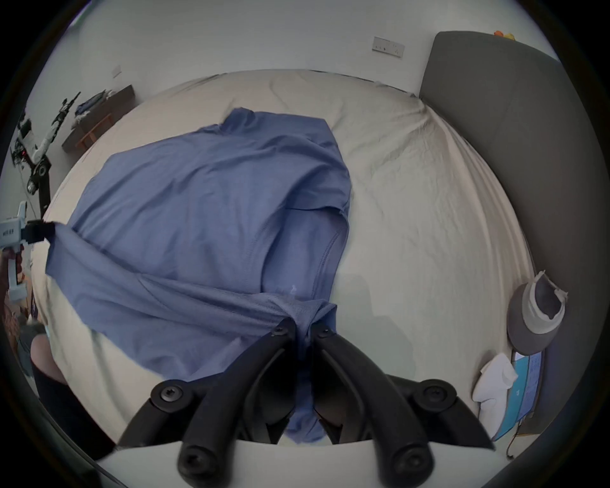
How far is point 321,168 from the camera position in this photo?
21.6 centimetres

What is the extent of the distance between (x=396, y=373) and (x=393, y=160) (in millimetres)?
298

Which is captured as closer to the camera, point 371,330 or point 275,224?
point 371,330

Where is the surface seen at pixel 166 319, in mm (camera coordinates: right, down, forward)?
(-133, 72, 129)

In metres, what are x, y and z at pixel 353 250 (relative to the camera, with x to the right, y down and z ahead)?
(0.047, 0.006, 0.172)

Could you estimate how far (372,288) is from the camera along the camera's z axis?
0.15 meters

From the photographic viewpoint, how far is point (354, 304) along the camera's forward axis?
14.7 cm

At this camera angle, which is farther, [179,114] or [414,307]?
[179,114]

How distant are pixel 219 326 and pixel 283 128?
0.988ft

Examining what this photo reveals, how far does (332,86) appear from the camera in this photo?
1.648 feet

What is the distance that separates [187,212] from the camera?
18.2cm

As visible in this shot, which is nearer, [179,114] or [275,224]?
[275,224]

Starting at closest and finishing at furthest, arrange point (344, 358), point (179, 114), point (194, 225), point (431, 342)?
point (344, 358), point (431, 342), point (194, 225), point (179, 114)

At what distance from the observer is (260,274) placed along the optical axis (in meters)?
0.15

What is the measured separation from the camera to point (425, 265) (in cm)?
16.7

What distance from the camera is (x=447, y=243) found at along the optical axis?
0.18 meters

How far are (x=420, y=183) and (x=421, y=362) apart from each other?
0.24m

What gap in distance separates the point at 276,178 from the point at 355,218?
102mm

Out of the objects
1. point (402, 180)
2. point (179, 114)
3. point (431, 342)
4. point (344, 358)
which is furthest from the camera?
point (179, 114)

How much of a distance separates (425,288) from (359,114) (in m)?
0.41

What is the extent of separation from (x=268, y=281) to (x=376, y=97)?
72.0 centimetres

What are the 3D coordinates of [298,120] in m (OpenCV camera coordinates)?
(-0.012, -0.228, 0.283)

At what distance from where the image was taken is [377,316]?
0.14 m
